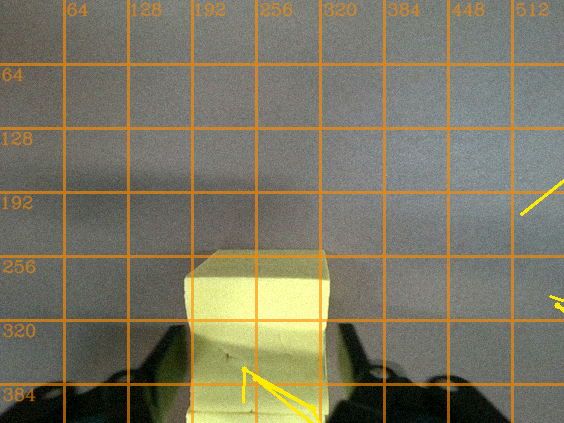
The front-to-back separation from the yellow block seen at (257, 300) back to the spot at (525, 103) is 46 mm.
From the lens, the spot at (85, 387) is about 216 mm away.
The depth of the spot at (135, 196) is 202 mm.
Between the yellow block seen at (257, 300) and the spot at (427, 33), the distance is 165 mm.
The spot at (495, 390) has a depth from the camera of 198 mm.
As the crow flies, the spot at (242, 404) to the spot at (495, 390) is 155 mm.
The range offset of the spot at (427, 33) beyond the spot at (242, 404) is 43 mm.
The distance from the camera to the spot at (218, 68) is 192 mm.
